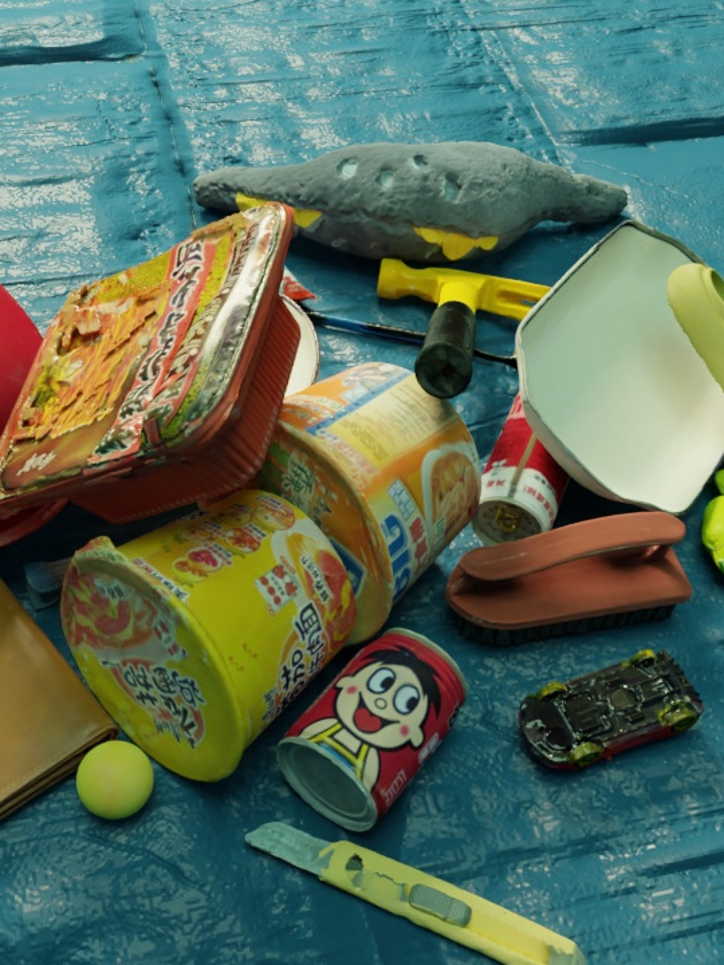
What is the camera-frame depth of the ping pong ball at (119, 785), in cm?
64.8
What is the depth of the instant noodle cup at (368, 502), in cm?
72.5
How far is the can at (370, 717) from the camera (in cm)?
66.2
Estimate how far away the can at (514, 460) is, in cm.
80.6
